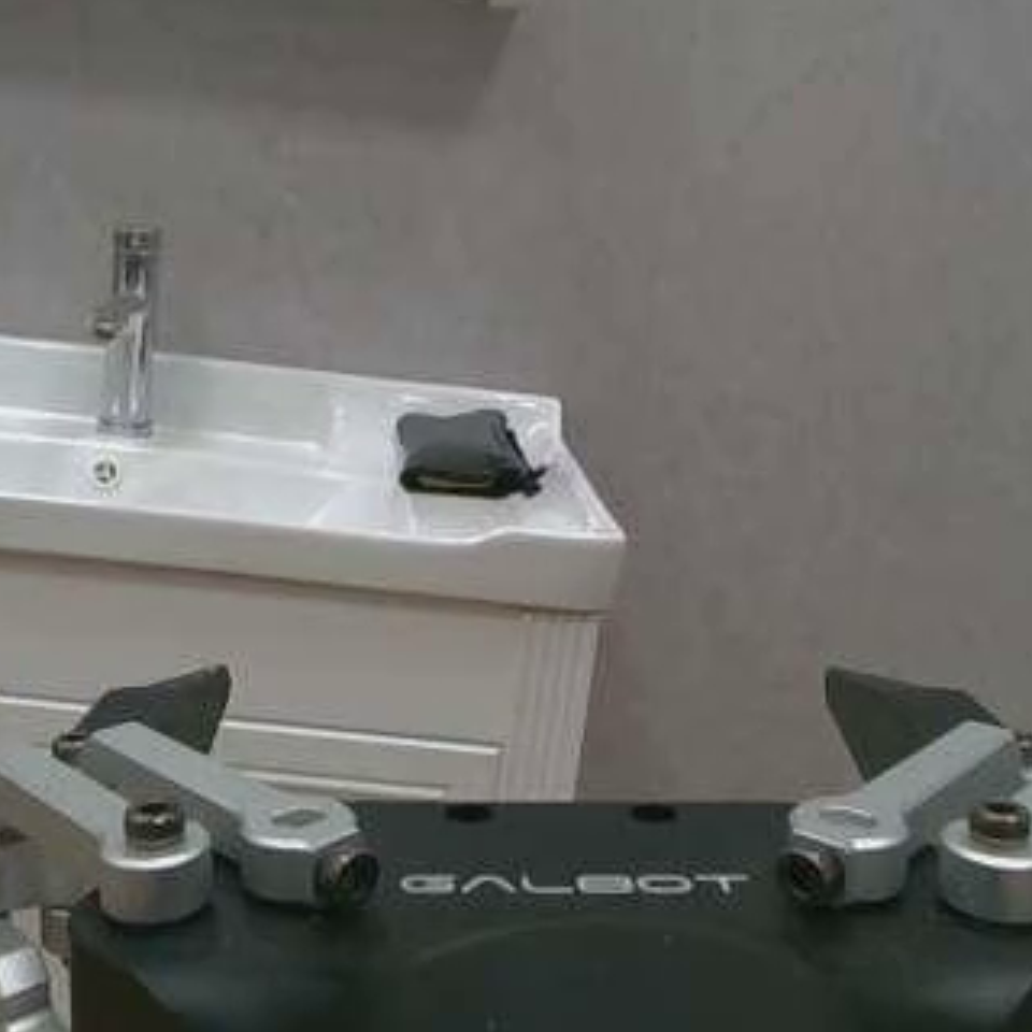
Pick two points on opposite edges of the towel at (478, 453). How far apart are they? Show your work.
Real span ≈ 11.1 cm
Edge pixels: (399, 457), (525, 451)
Apparent span = √((525 − 399)² + (457 − 451)²) = 126 px
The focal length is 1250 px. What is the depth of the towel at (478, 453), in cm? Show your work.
Depth = focal length × real span ÷ apparent span = 1250 × 11.1 ÷ 126 = 110.1 cm
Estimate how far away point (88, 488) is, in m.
1.100
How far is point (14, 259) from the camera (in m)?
1.194
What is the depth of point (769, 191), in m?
1.204
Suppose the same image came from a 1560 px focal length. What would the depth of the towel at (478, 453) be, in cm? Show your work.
Depth = focal length × real span ÷ apparent span = 1560 × 11.1 ÷ 126 = 137.4 cm
